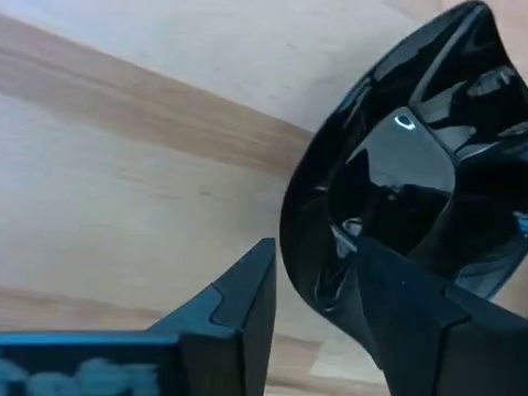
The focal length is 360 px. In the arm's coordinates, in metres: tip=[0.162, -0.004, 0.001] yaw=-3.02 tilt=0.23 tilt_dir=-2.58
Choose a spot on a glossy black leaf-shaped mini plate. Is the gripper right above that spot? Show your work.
Glossy black leaf-shaped mini plate: at (424, 175)
Spot straight below the gripper: (325, 256)
Error right in the picture: about 0.031 m
Error up in the picture: about 0.023 m
Picture right, in the arm's axes = (cos(yaw), sin(yaw)) = (cos(-3.02), sin(-3.02)) = (-0.993, -0.121)
Picture up, in the arm's axes = (-sin(yaw), cos(yaw)) = (0.121, -0.993)
Move = error right * picture right + error up * picture up = 0.031 * (-0.993, -0.121) + 0.023 * (0.121, -0.993) = (-0.028, -0.027) m
Goal = tip + move = (0.162, -0.004) + (-0.028, -0.027) = (0.134, -0.031) m
Distance to move = sqrt((-0.028)^2 + (-0.027)^2) = 0.039 m
Lined up (within 0.02 m)? 0.039 >= 0.02, so no
